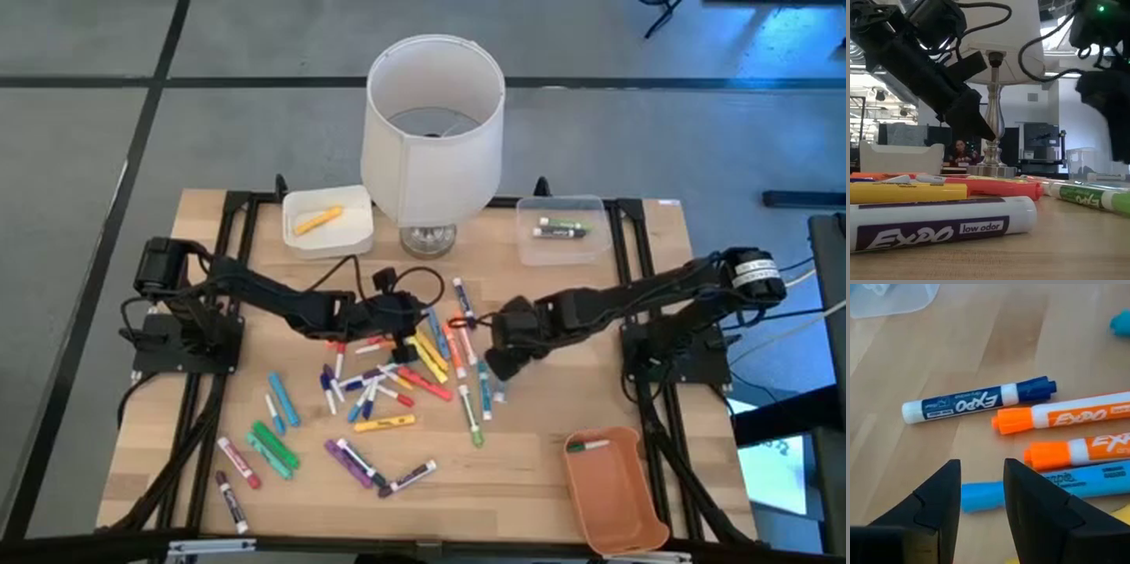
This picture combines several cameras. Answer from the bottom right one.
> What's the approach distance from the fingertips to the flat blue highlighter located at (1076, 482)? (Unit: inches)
1.7
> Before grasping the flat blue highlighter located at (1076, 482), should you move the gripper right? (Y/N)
Y
